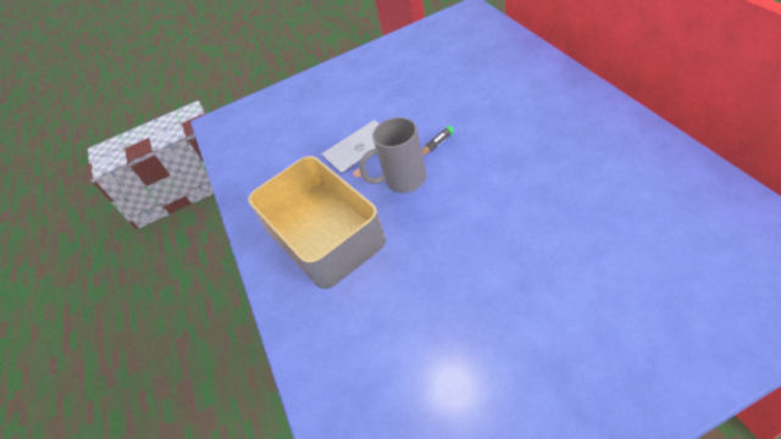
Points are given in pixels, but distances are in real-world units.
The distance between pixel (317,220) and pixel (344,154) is 0.150 m.
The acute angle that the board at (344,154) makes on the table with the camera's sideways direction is 37°.
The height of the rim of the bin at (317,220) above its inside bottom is 0.066 m.
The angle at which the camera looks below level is 49°.
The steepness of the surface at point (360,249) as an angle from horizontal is 90°.
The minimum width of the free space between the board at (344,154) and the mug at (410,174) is 0.054 m.
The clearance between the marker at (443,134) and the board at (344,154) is 0.064 m.
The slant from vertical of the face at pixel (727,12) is 0°.
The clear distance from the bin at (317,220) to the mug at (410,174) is 0.032 m.
